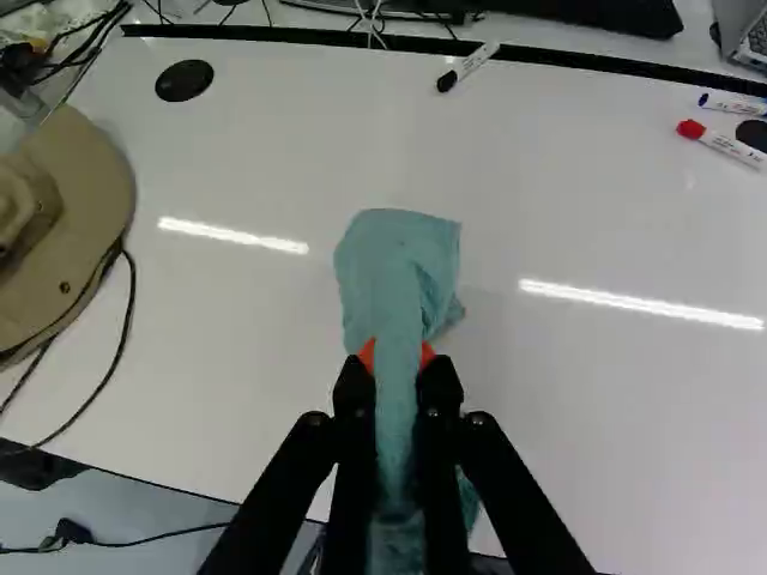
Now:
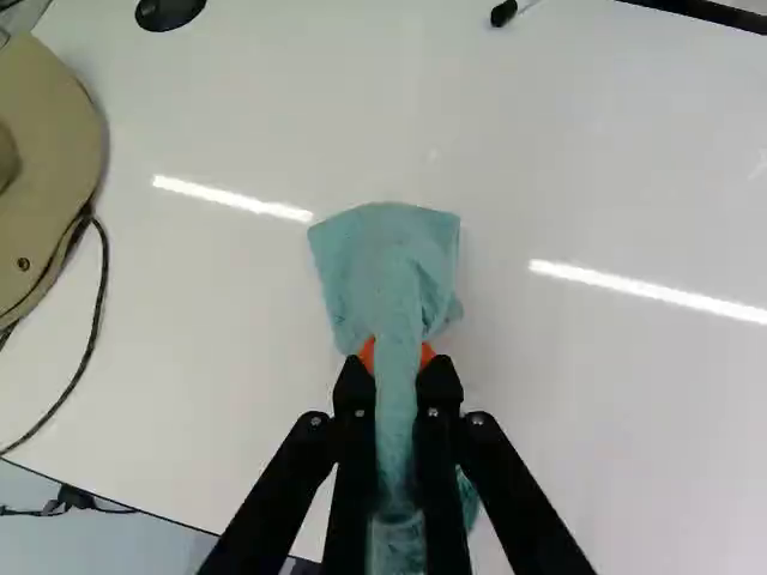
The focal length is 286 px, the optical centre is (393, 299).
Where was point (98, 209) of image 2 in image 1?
[128, 242]
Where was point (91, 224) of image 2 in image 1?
[121, 254]
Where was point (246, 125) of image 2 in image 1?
[249, 174]
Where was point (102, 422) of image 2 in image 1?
[127, 415]
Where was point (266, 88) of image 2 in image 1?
[265, 145]
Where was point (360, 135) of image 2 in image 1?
[339, 179]
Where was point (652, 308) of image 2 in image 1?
[575, 303]
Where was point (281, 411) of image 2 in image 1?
[277, 399]
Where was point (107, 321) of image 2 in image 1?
[133, 332]
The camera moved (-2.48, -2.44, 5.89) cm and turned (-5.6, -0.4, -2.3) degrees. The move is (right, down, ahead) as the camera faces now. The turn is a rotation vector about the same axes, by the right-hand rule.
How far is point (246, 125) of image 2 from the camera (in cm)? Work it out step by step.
Same point in image 1: (249, 174)
Lens distortion: small
Corrected for the turn = (249, 174) rotated by (5.6, 0.4, 2.3) degrees = (250, 134)
Shift in y = 134 - 125 = 9 px, too small to triangulate
Depth by eye ≈ 28.4 cm
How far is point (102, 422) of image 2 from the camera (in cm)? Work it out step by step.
Same point in image 1: (127, 415)
Lens distortion: small
Corrected for the turn = (127, 415) rotated by (5.6, 0.4, 2.3) degrees = (135, 373)
Shift in y = 373 - 422 = -49 px
Pixels from centre = 373 - 299 = 74 px
Depth = (focal length × move down - pixels from centre × move ahead) / shift = (286 × (-2.44) - 74 × 5.89) / (-49) = (-697.84 - 435.86) / (-49) = -1133.7 / (-49) = 23.1 cm
